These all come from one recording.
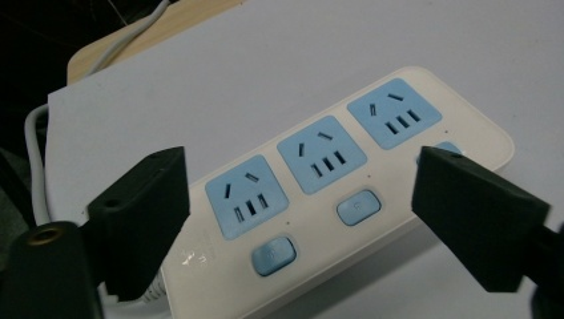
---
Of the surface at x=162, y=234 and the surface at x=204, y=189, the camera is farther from the surface at x=204, y=189.
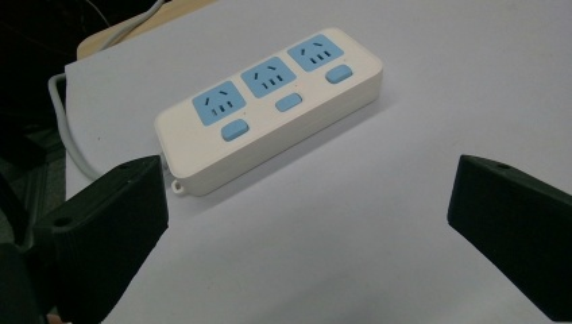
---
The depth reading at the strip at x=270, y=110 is 202 mm.
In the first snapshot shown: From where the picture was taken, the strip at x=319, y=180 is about 134 mm away.
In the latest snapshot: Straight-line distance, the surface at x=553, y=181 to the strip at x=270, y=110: 177 mm.
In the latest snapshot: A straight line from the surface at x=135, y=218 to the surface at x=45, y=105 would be 1439 mm long.
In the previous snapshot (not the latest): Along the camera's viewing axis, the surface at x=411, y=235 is 140 mm out.
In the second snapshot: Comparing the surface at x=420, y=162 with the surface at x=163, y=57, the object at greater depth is the surface at x=163, y=57.
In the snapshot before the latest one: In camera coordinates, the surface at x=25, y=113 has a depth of 1051 mm.
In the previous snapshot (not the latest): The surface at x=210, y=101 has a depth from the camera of 218 mm.
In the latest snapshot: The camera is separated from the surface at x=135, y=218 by 76 mm.
